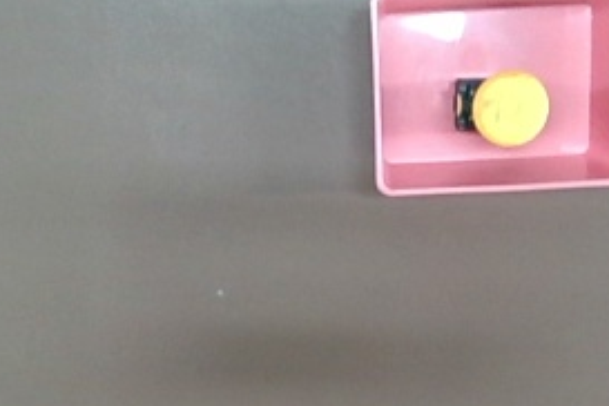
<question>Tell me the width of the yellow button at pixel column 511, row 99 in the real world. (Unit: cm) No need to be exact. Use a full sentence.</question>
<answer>A grasp on the yellow button at pixel column 511, row 99 requires a jaw opening of about 4 centimeters.</answer>
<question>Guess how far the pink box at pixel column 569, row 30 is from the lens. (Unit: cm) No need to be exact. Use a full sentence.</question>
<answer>The distance from the camera to the pink box at pixel column 569, row 30 is 51 centimeters.</answer>
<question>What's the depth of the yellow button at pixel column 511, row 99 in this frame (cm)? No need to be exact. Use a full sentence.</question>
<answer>In camera coordinates, the yellow button at pixel column 511, row 99 has a depth of 44 centimeters.</answer>
